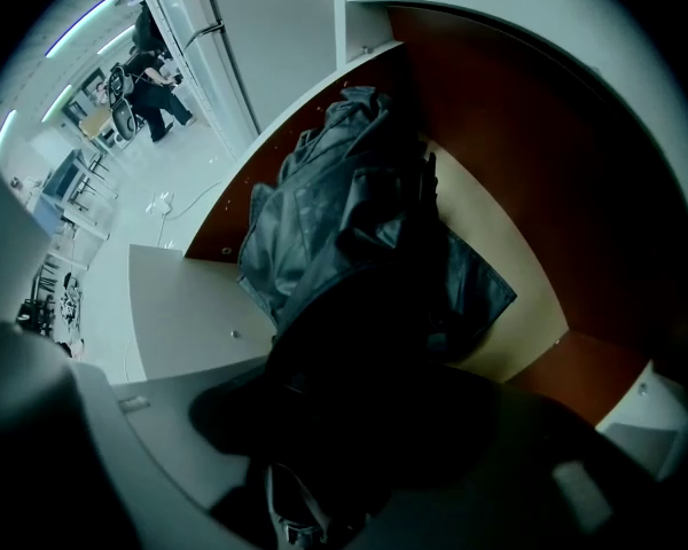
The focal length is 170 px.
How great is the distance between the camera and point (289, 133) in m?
0.106

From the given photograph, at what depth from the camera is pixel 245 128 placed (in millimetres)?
327

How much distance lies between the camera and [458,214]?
0.144 metres

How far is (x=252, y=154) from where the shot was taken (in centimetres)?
10.4

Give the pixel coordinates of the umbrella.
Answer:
[339,241]

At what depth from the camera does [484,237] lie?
134 mm

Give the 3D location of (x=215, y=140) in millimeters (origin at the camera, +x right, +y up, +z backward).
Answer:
(-1007, 1063, -954)

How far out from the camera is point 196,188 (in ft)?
2.713

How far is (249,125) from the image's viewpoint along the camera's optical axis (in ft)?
1.066

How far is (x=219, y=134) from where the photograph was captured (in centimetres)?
61.6

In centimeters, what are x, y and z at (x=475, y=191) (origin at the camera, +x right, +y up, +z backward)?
(13.0, 8.1, -13.8)
